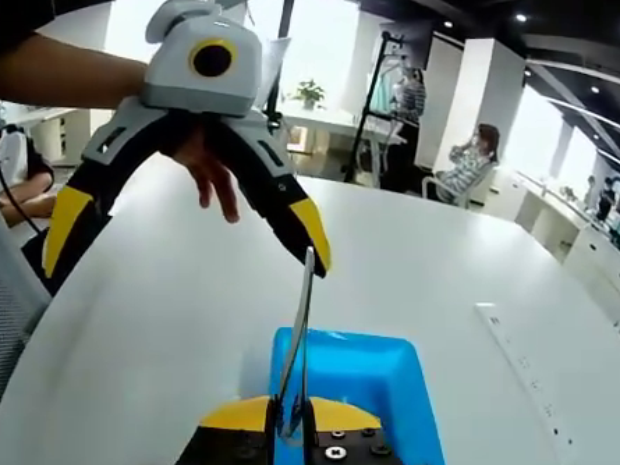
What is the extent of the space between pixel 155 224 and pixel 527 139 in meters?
5.190

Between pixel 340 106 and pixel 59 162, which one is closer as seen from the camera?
pixel 59 162

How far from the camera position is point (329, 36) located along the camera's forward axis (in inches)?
128.58

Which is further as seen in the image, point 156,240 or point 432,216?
point 432,216

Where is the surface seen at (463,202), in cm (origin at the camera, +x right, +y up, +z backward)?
(106.9, 23.3, -185.8)

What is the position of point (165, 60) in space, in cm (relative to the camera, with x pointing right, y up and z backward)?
(-8.2, 10.4, -13.6)

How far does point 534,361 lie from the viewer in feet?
0.993

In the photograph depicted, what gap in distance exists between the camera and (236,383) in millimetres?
221

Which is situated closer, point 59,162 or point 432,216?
point 432,216

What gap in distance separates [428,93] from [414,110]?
2357mm

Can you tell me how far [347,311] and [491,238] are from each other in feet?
1.831

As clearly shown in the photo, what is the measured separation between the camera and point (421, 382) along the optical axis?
0.196 metres

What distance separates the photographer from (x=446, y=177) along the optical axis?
1.862 metres

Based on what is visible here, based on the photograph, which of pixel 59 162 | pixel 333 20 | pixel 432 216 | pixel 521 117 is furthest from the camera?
pixel 521 117

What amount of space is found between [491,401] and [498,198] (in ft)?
10.720

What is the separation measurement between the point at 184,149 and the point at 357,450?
220 millimetres

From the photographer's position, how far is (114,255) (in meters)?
0.329

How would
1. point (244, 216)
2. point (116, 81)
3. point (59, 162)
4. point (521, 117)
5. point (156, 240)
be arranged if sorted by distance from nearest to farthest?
1. point (116, 81)
2. point (156, 240)
3. point (244, 216)
4. point (59, 162)
5. point (521, 117)

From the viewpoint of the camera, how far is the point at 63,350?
18.9 centimetres

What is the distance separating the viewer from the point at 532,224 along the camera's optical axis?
245.1cm

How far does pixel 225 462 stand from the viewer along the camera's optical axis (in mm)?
55

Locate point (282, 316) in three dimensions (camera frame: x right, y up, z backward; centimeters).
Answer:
(-3.0, -9.0, -30.5)

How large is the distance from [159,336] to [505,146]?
4.814 meters
